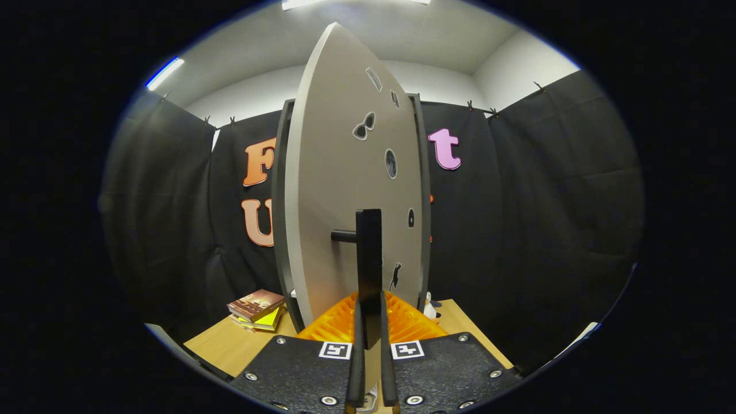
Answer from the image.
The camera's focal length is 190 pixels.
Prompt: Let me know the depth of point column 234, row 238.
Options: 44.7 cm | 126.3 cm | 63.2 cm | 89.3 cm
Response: 89.3 cm

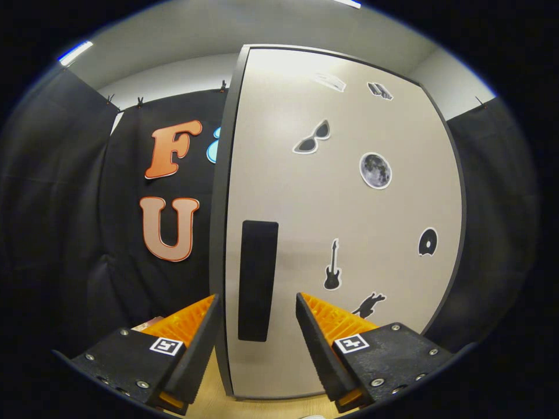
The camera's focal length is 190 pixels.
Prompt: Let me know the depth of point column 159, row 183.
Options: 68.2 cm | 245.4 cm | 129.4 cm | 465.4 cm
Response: 68.2 cm

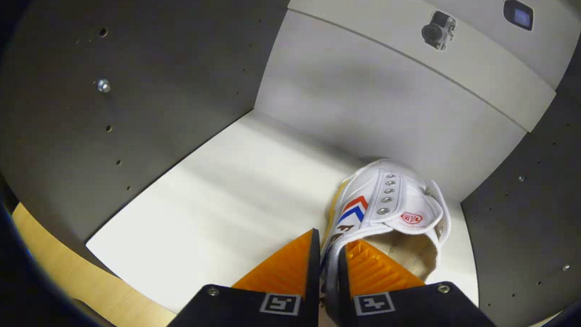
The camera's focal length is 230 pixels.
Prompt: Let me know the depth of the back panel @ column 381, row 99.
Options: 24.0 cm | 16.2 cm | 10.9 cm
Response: 24.0 cm

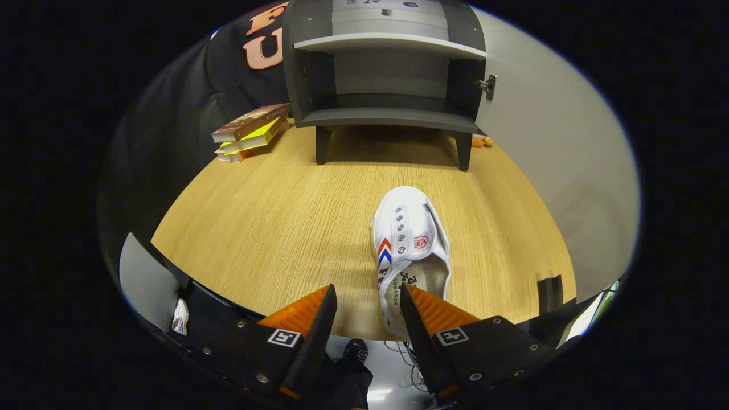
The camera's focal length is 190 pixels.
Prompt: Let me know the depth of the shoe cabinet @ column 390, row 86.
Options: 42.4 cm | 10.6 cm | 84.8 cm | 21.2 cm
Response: 42.4 cm

